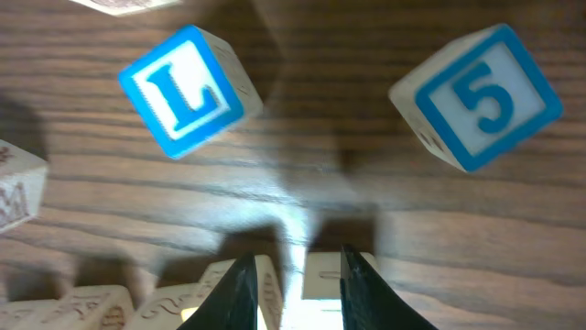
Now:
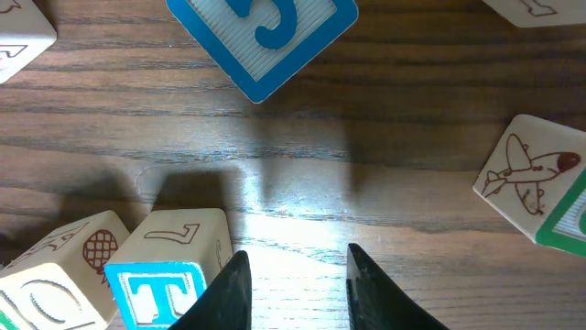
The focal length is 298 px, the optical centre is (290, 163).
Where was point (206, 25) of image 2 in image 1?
[441, 114]
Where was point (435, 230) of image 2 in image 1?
[570, 283]
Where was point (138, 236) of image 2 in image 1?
[313, 275]
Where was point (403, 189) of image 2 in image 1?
[540, 243]
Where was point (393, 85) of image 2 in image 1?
[538, 154]
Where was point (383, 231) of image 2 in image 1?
[517, 281]
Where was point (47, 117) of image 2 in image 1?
[235, 169]
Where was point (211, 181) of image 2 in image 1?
[365, 229]
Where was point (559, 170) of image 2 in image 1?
out of view
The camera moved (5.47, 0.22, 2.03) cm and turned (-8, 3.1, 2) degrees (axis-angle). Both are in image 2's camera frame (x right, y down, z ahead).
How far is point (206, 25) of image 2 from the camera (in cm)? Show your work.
In image 1: (441, 114)
Lens distortion: small
With the camera's turn undone = (441, 114) rotated by (8, -3.1, -2) degrees = (423, 67)
Disparity in x = 423 - 206 = 217 px
Pixels from centre = 423 - 290 = 133 px
Depth = (focal length * move right - pixels from centre * move ahead) / disparity = (298 * 5.47 - 133 * 2.03) / 217 = (1630.06 - 269.99) / 217 = 1360.07 / 217 = 6.3 cm
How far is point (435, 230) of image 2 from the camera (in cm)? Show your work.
In image 1: (570, 283)
Lens distortion: small
With the camera's turn undone = (570, 283) rotated by (8, -3.1, -2) degrees = (534, 224)
Disparity in x = 534 - 435 = 99 px
Pixels from centre = 534 - 290 = 244 px
Depth = (focal length * move right - pixels from centre * move ahead) / disparity = (298 * 5.47 - 244 * 2.03) / 99 = (1630.06 - 495.32) / 99 = 1134.74 / 99 = 11.5 cm
